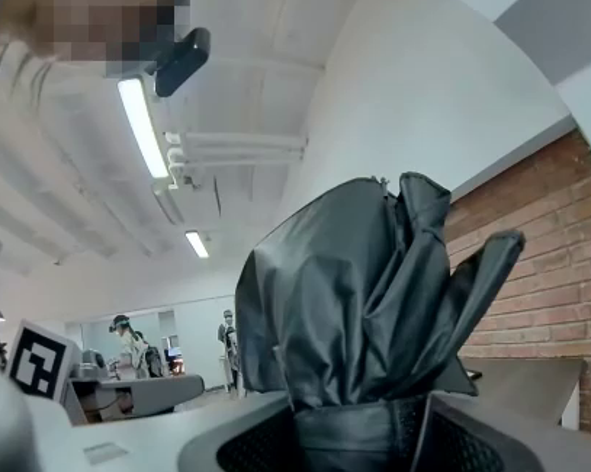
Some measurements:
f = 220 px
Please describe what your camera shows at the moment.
A bundle of black, folded fabric that looks like a closed umbrella stands up in front of the camera, between the gripper's parts. Behind it is a room with a white ceiling, strip lights, a brick wall on the right and people in the distance. A square black-and-white marker is visible on the left.

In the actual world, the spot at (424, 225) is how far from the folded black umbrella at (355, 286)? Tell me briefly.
About 42 millimeters apart.

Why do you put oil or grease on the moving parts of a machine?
Lubrication reduces friction and wear, so the parts move smoothly and last longer.

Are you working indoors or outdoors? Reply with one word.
Indoors

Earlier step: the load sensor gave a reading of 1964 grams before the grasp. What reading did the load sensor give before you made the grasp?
1964 grams

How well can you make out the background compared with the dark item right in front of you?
The dark item is fairly clear, while the background is softer and less detailed.

